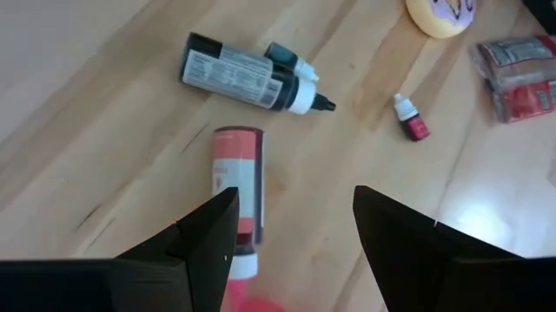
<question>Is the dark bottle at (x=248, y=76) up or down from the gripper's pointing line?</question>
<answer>Up</answer>
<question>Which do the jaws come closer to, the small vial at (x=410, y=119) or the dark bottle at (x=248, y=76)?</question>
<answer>The dark bottle</answer>
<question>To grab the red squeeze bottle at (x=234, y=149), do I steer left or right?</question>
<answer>Left</answer>
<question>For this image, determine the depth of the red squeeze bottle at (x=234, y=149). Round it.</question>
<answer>0.18m</answer>
